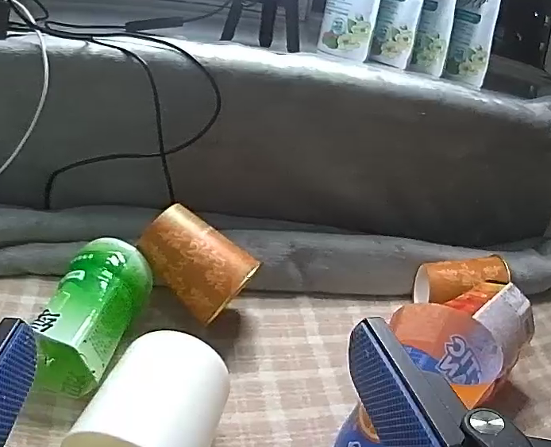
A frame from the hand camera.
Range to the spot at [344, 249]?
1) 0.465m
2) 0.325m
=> 1) 0.465m
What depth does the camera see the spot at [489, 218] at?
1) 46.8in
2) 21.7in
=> 2) 21.7in
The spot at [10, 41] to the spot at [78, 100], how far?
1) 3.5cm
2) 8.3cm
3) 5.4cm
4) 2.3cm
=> 2) 8.3cm
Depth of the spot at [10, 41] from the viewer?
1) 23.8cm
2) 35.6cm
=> 2) 35.6cm
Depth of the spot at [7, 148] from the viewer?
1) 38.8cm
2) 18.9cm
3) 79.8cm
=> 1) 38.8cm
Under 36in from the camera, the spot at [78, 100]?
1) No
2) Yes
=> 2) Yes
